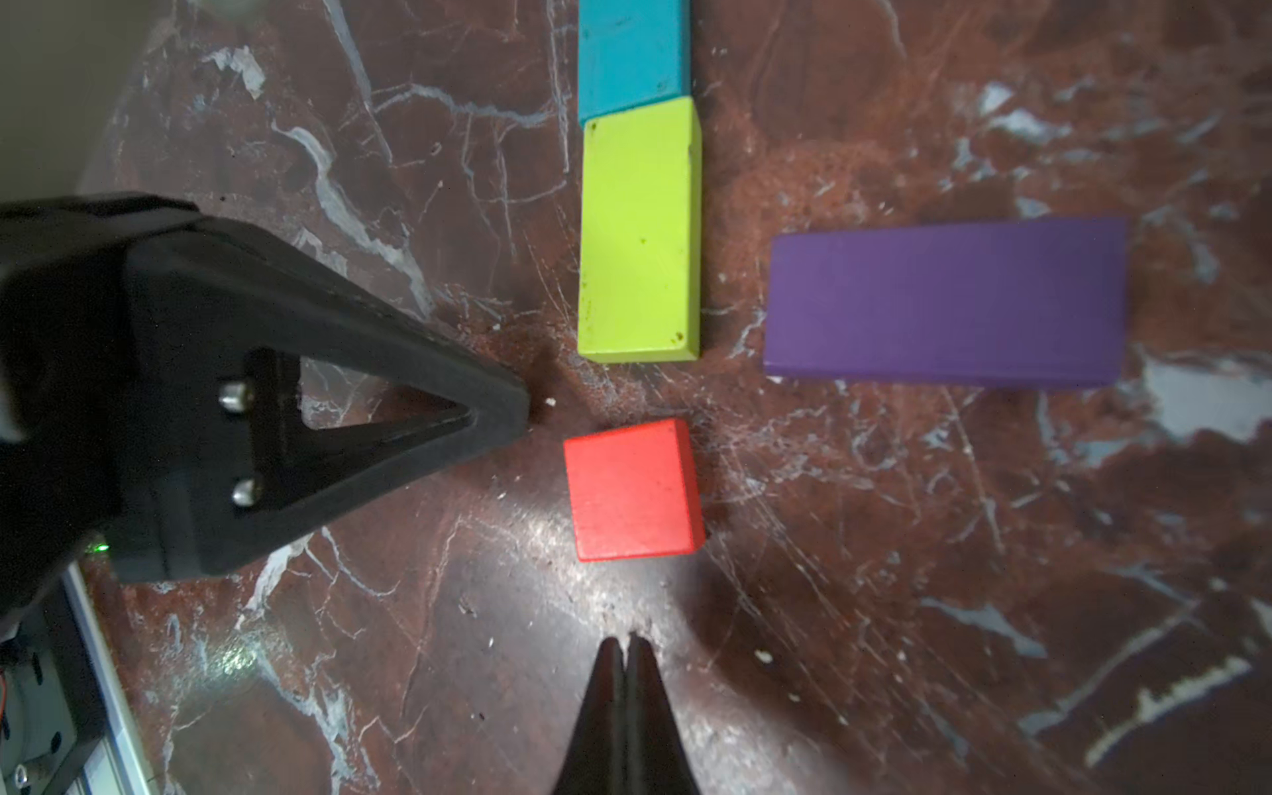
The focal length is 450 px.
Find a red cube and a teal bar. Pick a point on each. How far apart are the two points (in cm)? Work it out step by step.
Red cube: pixel (633, 491), depth ≈ 10.8 cm
Teal bar: pixel (633, 59), depth ≈ 11.7 cm
Offset across the image ≈ 10.3 cm
Depth offset = 11.7 - 10.8 = 0.9 cm
Straight-line distance = √(offset across the image² + depth offset²) = √(10.3² + 0.9²) = 10.3 cm
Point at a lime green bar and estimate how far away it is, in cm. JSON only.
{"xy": [641, 234], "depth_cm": 11.2}
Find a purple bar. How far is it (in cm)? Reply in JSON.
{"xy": [946, 303], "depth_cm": 8.8}
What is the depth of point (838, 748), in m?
0.102
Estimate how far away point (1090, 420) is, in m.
0.091
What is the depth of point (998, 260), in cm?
8.6
